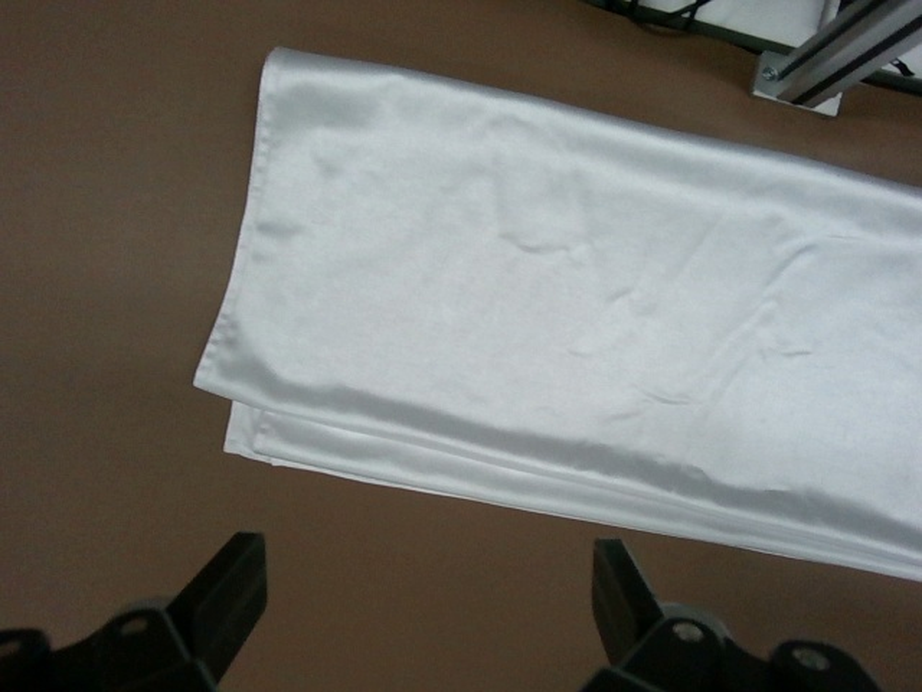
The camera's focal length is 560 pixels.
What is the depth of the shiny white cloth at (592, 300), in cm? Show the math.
Physical size ≈ 35.7 cm
Edges: (551, 512), (627, 121)
Size in pixels = √((627 - 551)² + (512 - 121)²) = 398 px
Depth = focal length · physical size / size in pixels = 560 · 35.7 / 398 = 50.2 cm
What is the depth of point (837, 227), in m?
0.505
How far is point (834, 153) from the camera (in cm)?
50.6
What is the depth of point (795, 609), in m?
0.516
